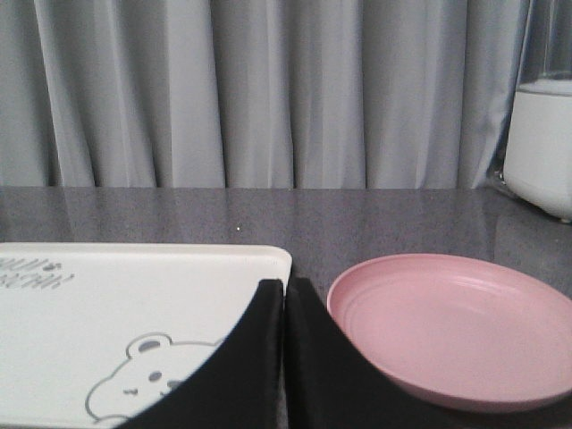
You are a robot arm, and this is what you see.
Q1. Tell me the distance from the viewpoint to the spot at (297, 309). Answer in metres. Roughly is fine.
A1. 0.10 metres.

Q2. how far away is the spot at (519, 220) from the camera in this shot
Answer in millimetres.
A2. 615 millimetres.

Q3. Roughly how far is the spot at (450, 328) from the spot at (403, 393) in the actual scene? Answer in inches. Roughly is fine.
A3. 13 inches.

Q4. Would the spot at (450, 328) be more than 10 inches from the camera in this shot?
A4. Yes.

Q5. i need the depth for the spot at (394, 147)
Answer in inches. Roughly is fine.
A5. 31 inches.

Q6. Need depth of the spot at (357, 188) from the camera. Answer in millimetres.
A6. 790 millimetres.

